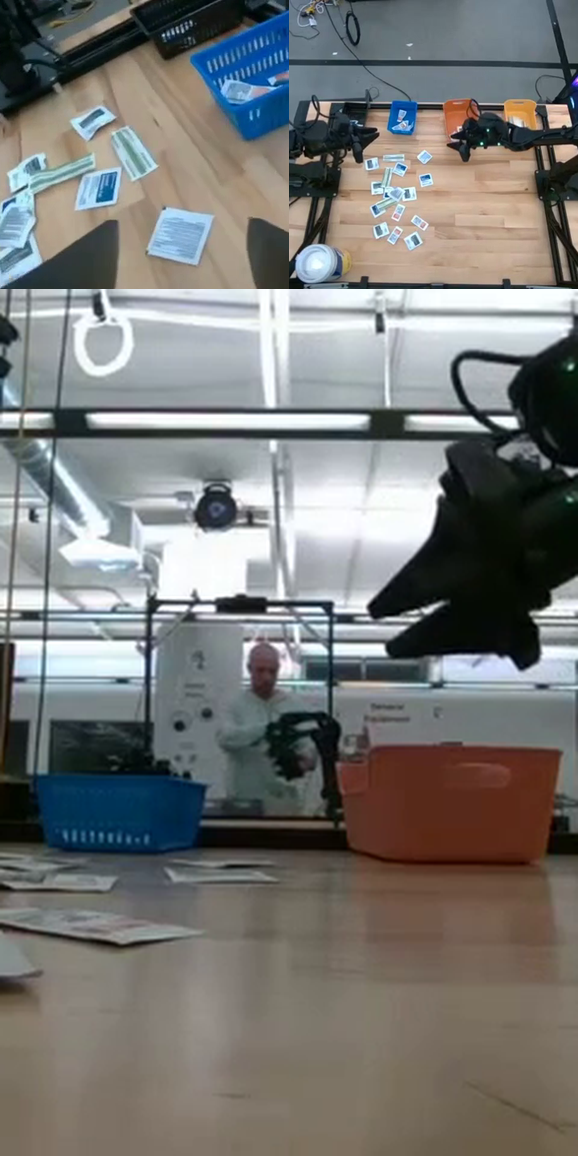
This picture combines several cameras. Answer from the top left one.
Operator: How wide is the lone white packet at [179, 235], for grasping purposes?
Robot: ~1.9 inches
